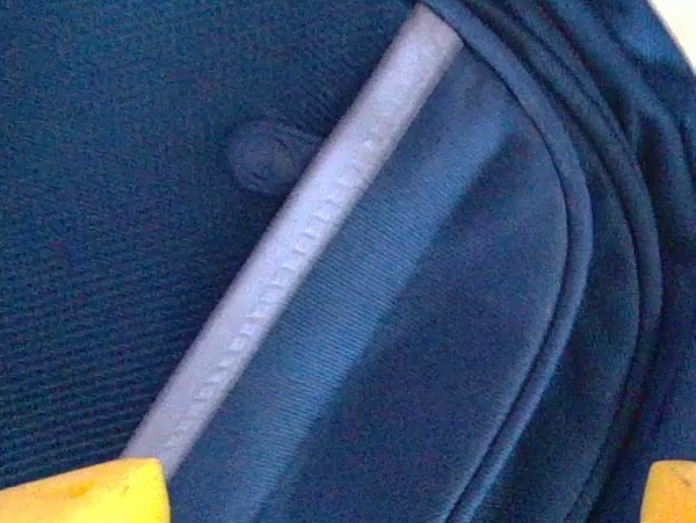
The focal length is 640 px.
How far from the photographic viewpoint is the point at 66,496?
0.08 m

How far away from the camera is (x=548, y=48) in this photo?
0.14 metres

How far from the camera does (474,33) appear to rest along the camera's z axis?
0.406 ft

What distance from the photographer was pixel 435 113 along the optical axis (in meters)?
0.12

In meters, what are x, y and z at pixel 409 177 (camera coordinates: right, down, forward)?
(0.012, -0.016, 0.123)

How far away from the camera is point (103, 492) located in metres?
0.08

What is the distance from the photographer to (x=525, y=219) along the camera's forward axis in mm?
129

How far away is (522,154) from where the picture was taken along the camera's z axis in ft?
0.42

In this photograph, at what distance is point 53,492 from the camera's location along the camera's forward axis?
0.08m

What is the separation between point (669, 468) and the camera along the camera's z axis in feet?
0.27
